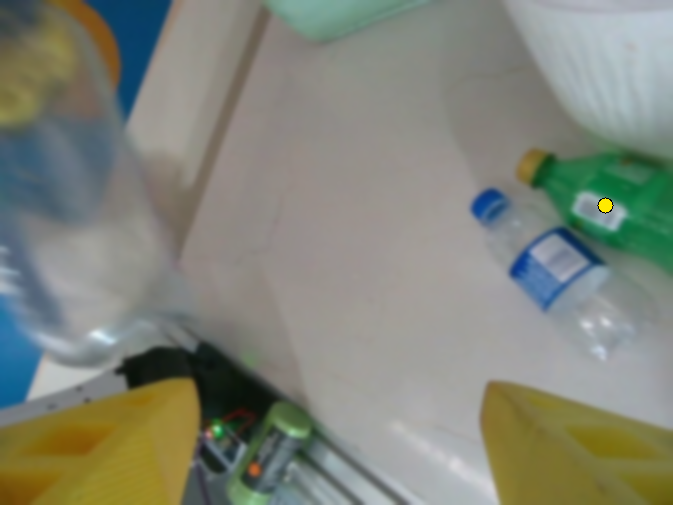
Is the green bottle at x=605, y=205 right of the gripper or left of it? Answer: right
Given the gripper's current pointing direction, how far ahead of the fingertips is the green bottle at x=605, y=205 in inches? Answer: 7.9
